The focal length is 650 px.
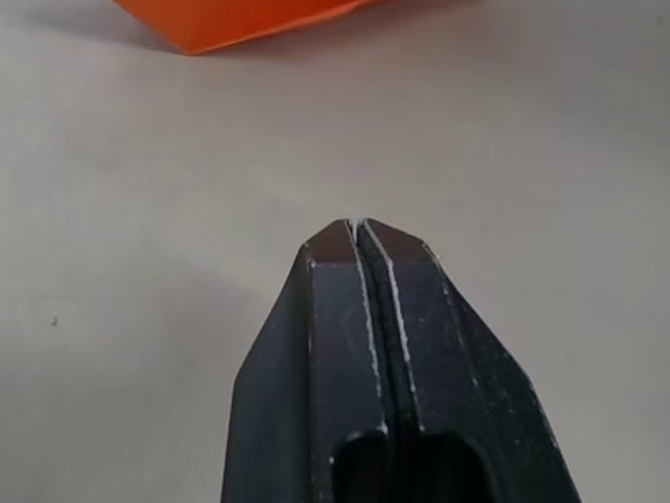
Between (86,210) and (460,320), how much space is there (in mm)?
109

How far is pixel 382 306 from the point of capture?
0.070 meters

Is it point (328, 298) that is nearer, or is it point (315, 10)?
point (328, 298)

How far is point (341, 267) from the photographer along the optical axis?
74 mm

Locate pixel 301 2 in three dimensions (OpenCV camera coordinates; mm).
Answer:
(-10, -73, 185)

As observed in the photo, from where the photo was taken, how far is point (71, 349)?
133 mm

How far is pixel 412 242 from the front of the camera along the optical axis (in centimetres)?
8.0

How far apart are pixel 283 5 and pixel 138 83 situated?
0.047 m

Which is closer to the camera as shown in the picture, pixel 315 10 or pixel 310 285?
pixel 310 285

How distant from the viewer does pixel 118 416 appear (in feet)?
0.418

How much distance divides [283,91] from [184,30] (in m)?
0.032

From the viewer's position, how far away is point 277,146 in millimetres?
173

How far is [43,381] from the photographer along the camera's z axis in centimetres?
12.9

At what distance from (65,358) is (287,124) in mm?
84

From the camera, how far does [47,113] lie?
163 mm

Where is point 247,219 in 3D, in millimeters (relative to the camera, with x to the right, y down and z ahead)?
(-21, -8, 158)

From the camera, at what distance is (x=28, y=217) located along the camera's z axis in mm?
147

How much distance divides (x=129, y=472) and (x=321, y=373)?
7.6cm

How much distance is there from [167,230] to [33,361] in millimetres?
41

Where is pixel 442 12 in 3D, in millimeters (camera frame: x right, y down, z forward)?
(36, -81, 217)

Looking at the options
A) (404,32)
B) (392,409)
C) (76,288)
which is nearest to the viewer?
(392,409)

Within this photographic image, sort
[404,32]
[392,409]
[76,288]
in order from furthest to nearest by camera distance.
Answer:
[404,32] > [76,288] > [392,409]

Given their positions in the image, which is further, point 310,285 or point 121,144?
point 121,144
